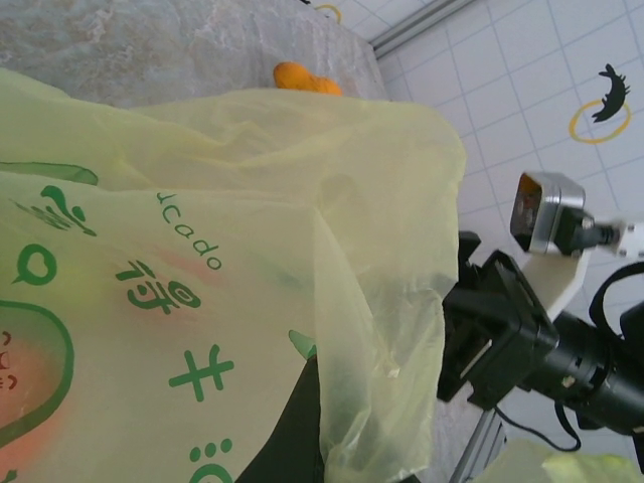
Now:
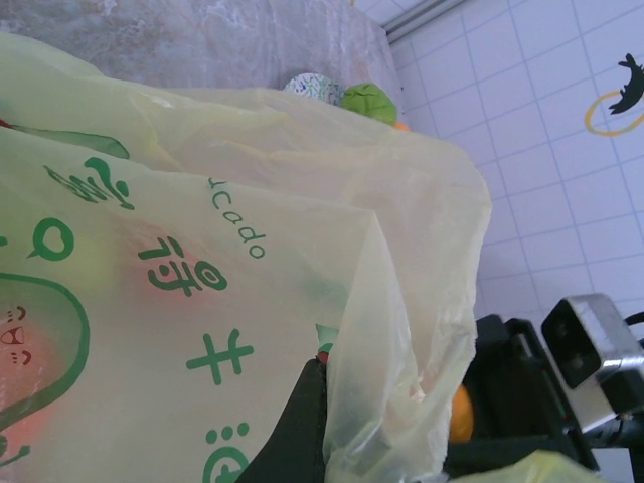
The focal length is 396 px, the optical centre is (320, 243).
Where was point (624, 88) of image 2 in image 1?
[605, 97]
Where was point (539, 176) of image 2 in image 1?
hidden
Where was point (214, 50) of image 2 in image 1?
[202, 72]
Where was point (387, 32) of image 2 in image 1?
[374, 48]
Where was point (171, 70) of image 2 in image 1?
[160, 93]
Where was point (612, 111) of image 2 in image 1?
[595, 119]
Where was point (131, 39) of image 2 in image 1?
[120, 65]
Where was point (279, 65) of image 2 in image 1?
[266, 84]
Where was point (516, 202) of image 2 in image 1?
[506, 210]
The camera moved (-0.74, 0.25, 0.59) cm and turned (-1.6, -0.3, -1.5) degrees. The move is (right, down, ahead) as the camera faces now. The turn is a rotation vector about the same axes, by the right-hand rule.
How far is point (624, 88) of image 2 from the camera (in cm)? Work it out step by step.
Match in image 1: (605, 97)
Lens distortion: small
Without the rotation = (605, 97) rotated by (1.6, 0.3, 1.5) degrees = (615, 91)
Disparity in x = 615 − 624 = -9 px, too small to triangulate
Depth ≈ 58.8 cm
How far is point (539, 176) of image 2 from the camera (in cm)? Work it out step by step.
Match in image 1: hidden, so can't triangulate
Depth ≈ 66.4 cm
